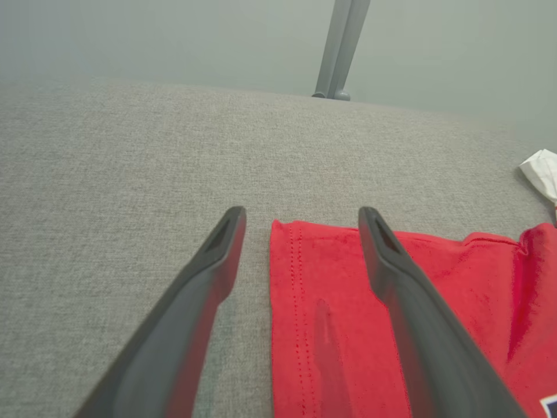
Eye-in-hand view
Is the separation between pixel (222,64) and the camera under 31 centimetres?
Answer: no
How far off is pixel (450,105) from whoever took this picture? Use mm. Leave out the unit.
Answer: 689
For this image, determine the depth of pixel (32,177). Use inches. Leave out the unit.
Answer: 7
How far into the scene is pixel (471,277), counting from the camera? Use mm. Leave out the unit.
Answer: 162
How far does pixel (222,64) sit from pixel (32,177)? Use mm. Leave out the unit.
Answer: 479
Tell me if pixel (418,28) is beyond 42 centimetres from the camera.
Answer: yes
